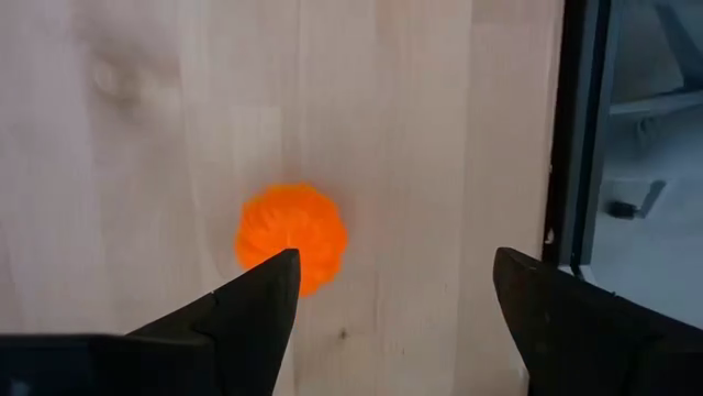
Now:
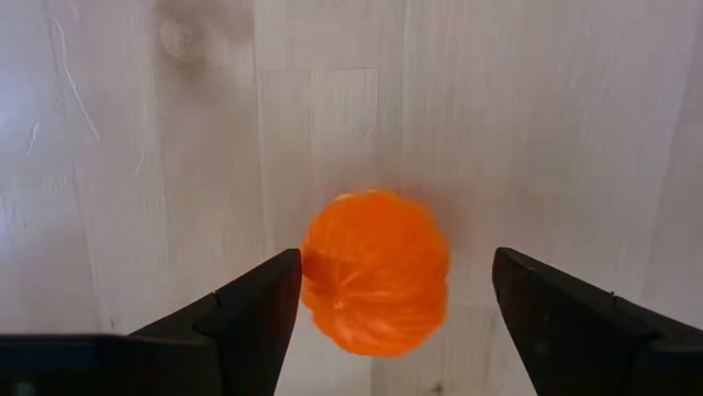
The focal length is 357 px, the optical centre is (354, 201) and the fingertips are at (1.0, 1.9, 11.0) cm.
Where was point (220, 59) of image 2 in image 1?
[151, 96]
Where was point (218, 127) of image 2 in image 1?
[150, 150]
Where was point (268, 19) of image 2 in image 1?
[192, 67]
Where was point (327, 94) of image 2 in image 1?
[244, 124]
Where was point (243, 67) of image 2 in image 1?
[172, 103]
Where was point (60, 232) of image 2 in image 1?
out of view
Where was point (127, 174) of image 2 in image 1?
[59, 191]
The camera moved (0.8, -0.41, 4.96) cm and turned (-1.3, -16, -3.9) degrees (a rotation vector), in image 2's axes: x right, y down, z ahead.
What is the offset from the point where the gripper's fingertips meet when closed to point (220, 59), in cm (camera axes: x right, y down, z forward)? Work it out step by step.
Match in image 1: (151, 96)
Lens distortion: small
Corrected for the turn = (151, 96) rotated by (1.3, 16, 3.9) degrees = (273, 89)
Disparity in x = 273 - 220 = 53 px
Pixels from centre = 273 - 354 = -81 px
Depth = (focal length * move right - pixels from centre * move ahead) / disparity = (357 * 0.8 - (-81) * 4.96) / 53 = (285.6 - (-401.76)) / 53 = 687.36 / 53 = 13.0 cm
Right of the camera = (x - centre x) * depth / focal length = (220 - 354) * 13.0 / 357 = -4.9 cm
Down from the camera = (y - centre y) * depth / focal length = (59 - 201) * 13.0 / 357 = -5.2 cm
From the fingertips = (right, down, depth) - fingertips = (-4.9, -5.2, 13.0) - (1.0, 1.9, 11.0) = (-5.9, -7.1, 2.0) cm
Between the fingers? no
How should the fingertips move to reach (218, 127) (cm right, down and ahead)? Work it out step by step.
Match in image 1: (150, 150)
Lens distortion: small
Corrected for the turn = (150, 150) rotated by (1.3, 16, 3.9) degrees = (270, 138)
Disparity in x = 270 - 218 = 52 px
Pixels from centre = 270 - 354 = -84 px
Depth = (focal length * move right - pixels from centre * move ahead) / disparity = (357 * 0.8 - (-84) * 4.96) / 52 = (285.6 - (-416.64)) / 52 = 702.24 / 52 = 13.5 cm
Right of the camera = (x - centre x) * depth / focal length = (218 - 354) * 13.5 / 357 = -5.1 cm
Down from the camera = (y - centre y) * depth / focal length = (127 - 201) * 13.5 / 357 = -2.8 cm
From the fingertips = (right, down, depth) - fingertips = (-5.1, -2.8, 13.5) - (1.0, 1.9, 11.0) = (-6.1, -4.7, 2.5) cm
Between the fingers? no
